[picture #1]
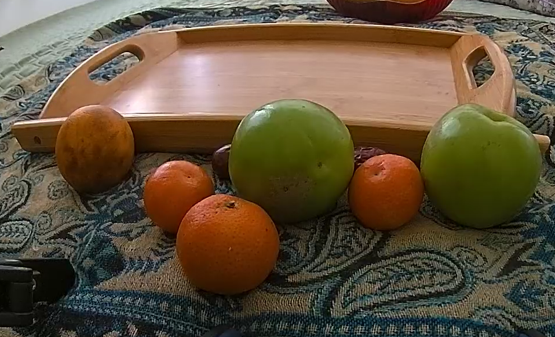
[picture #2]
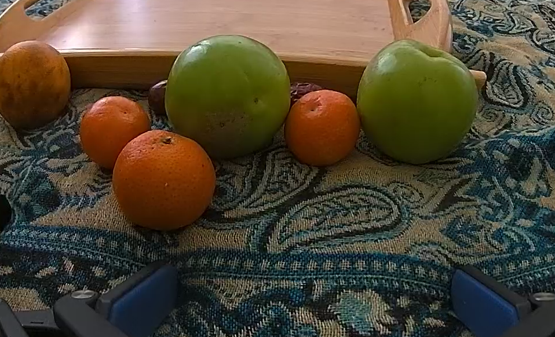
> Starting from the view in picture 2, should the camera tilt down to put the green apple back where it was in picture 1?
no
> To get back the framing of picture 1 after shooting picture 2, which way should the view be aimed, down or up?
up
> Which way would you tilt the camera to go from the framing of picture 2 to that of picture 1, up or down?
up
